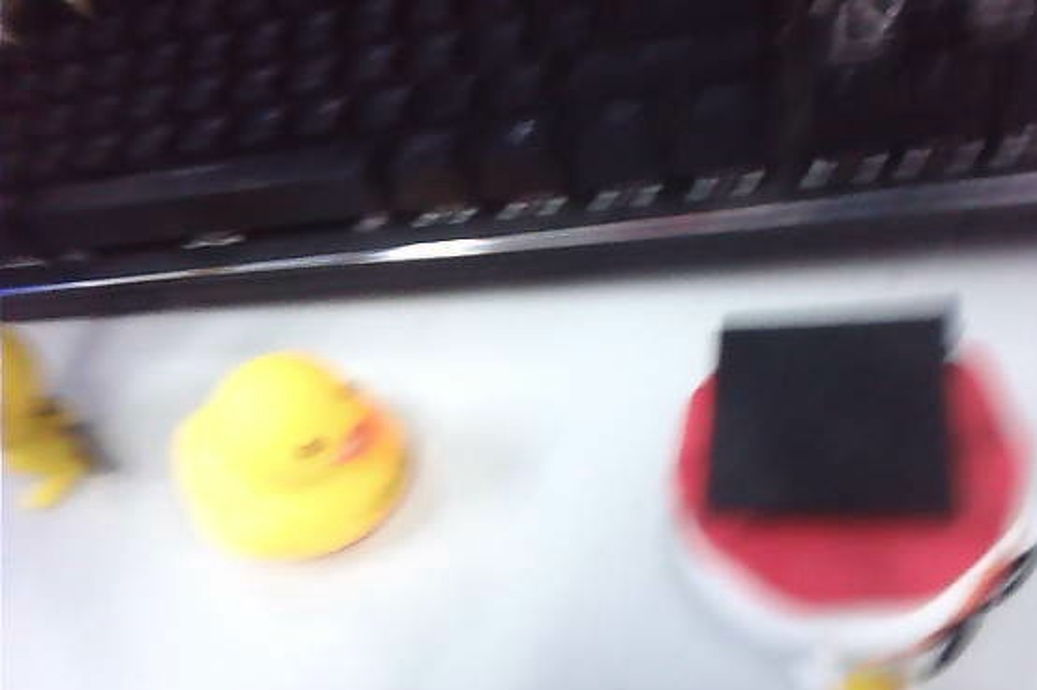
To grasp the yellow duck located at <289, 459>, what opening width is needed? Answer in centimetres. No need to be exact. 4 centimetres.
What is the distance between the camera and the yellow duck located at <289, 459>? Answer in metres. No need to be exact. 0.17 metres.
